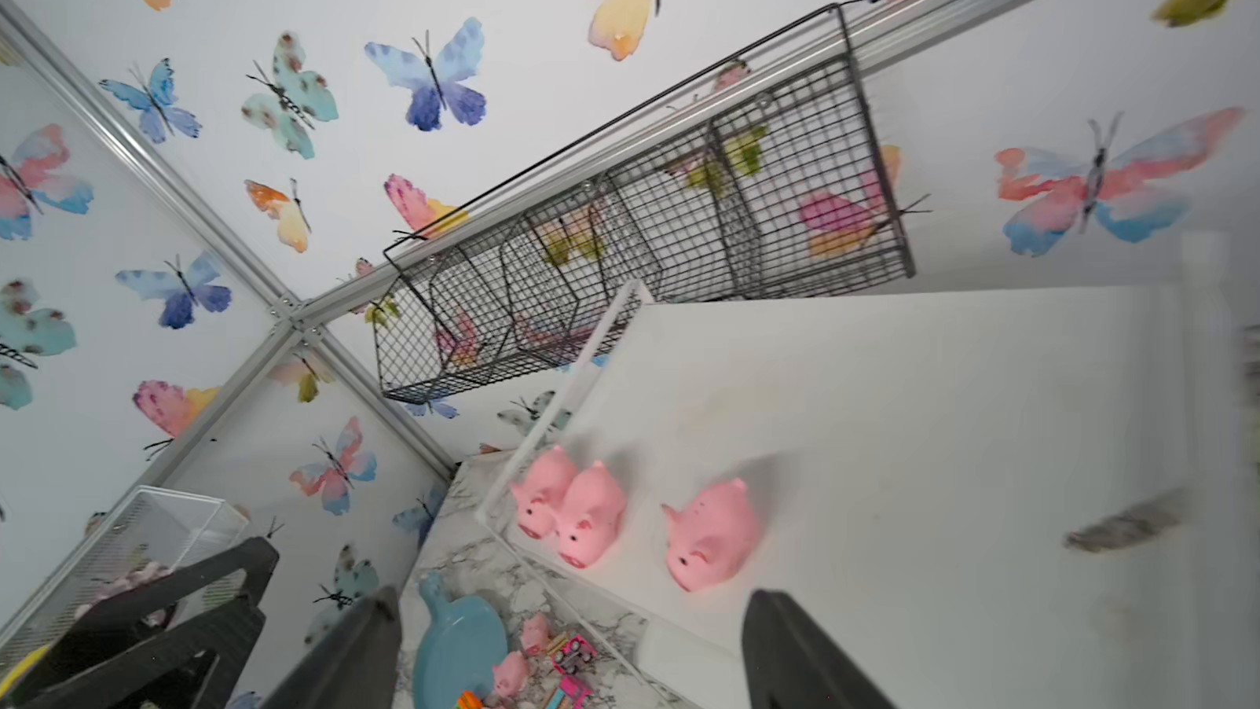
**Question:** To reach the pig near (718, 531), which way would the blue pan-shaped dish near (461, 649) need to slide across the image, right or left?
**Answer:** right

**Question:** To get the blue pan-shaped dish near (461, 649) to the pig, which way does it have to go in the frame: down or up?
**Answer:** up

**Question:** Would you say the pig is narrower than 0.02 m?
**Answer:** nope

